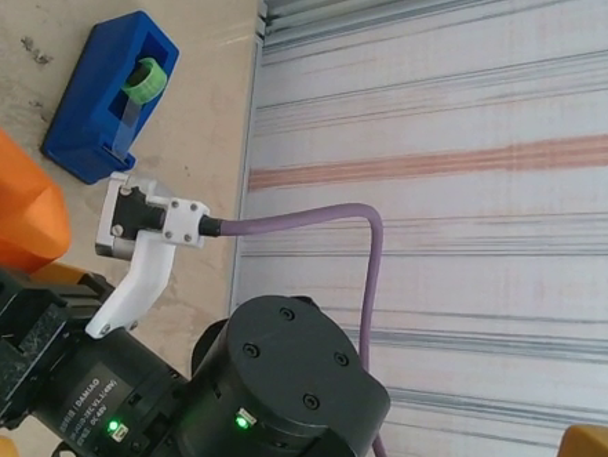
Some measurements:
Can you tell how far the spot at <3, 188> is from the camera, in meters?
0.250 m
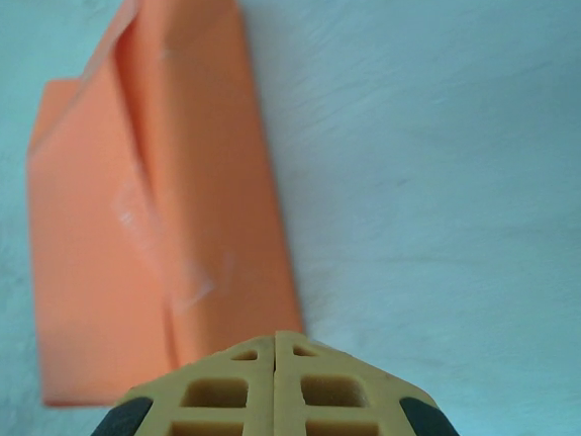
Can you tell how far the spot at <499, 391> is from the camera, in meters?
0.159 m
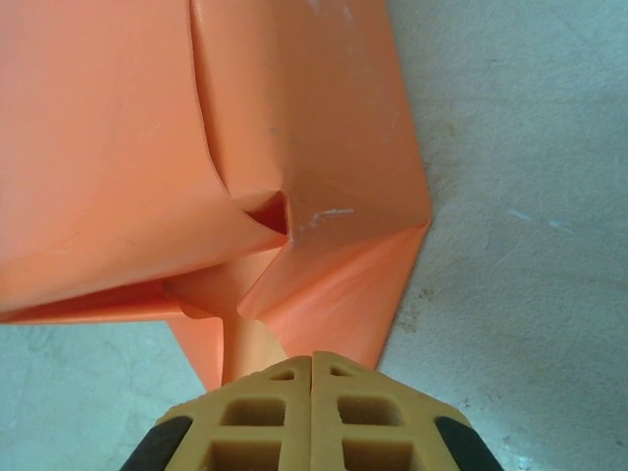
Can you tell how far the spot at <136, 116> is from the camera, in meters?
0.080 m
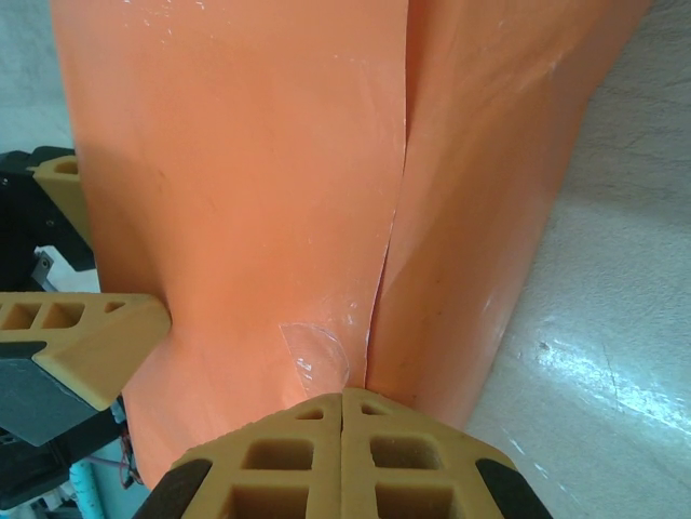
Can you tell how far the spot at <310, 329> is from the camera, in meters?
0.100 m
